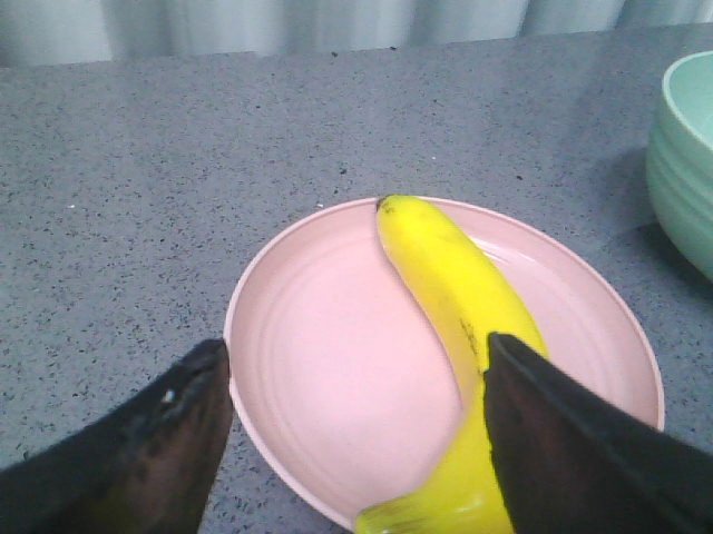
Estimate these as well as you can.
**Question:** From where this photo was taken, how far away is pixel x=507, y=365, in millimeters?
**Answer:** 100 mm

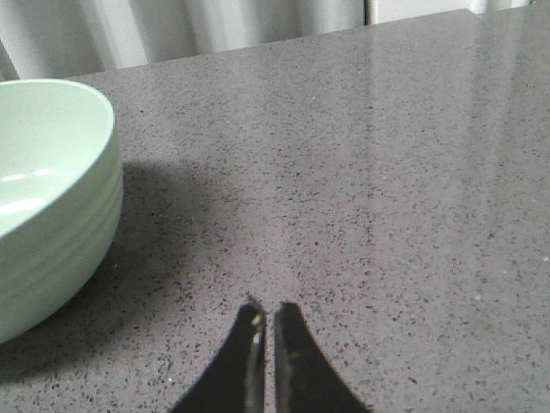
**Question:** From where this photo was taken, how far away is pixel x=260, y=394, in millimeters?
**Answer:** 87 mm

